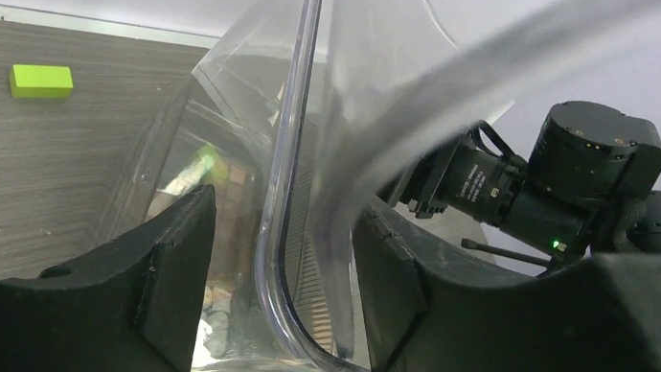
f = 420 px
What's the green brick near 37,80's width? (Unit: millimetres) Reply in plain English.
Around 31 mm, I'd say.

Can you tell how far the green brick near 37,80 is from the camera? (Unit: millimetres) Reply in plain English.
Roughly 398 mm.

